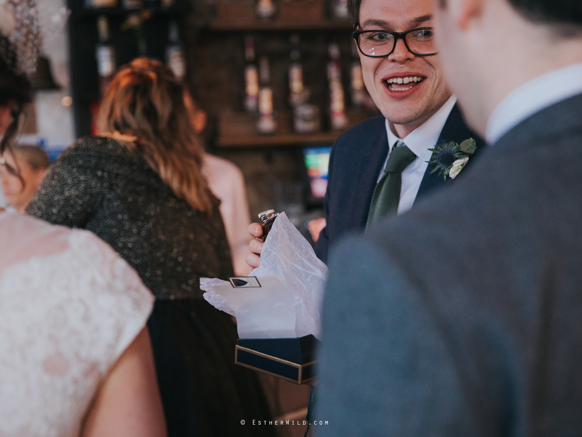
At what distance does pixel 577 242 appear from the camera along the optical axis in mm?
462

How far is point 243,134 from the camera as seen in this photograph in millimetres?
3826

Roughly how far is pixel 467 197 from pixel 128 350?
2.35 feet

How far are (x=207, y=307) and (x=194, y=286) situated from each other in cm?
9

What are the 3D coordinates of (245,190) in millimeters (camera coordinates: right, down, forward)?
(-332, -204, 4031)

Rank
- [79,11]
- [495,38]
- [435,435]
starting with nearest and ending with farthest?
[435,435] < [495,38] < [79,11]

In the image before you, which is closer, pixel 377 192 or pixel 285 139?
pixel 377 192

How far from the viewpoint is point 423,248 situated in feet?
1.52

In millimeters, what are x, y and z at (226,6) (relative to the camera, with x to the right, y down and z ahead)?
(-420, -1384, 3632)

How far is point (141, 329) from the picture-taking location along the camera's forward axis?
3.23 ft

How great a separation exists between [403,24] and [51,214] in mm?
1214

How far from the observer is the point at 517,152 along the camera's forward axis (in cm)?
50

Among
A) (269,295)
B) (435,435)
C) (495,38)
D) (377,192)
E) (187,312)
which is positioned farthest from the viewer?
(187,312)

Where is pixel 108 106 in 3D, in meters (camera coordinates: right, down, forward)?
(-0.68, -0.42, 2.06)

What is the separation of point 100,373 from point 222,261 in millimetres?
1237

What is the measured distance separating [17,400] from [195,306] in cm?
110

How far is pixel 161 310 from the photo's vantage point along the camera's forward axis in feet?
6.37

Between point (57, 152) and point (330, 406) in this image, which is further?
point (57, 152)

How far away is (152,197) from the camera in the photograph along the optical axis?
6.36ft

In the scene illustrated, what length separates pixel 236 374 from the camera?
6.44 ft

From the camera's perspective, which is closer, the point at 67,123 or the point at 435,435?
the point at 435,435

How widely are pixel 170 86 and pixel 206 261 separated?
2.26 feet

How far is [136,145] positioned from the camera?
1.95m
